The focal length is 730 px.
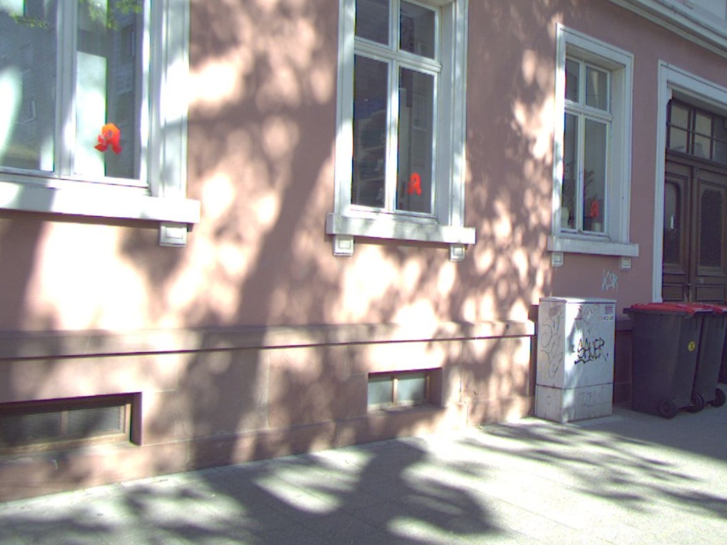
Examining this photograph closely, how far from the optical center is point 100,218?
14.4ft

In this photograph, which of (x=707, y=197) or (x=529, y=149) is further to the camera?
(x=707, y=197)

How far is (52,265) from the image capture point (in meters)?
4.25

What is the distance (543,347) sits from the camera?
665 centimetres

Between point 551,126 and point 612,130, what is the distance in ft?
4.16

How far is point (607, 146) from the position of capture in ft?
25.6

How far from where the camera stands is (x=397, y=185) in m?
6.69

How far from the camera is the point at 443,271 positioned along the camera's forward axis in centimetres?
610

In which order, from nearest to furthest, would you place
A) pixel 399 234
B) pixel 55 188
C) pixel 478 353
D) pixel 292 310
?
pixel 55 188
pixel 292 310
pixel 399 234
pixel 478 353

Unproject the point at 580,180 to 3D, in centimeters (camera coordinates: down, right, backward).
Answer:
(-91, 223, -743)

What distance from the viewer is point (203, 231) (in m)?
4.80

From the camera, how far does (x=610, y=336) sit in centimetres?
682

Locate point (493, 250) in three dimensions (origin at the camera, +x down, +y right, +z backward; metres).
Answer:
(-0.19, 1.16, -6.42)

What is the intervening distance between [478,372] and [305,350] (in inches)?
69.5

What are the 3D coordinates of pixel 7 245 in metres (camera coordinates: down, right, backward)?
(-0.14, -1.91, -4.10)

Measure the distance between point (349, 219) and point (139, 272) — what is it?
5.18 ft

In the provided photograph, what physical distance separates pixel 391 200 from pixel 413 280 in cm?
66

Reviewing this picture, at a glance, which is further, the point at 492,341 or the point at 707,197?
the point at 707,197

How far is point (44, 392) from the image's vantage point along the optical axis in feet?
13.6

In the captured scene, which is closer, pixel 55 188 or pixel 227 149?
pixel 55 188

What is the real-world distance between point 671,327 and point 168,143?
4.91 m

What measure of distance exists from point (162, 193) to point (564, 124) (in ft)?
13.3

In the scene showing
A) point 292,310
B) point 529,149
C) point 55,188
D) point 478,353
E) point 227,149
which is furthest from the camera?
point 529,149
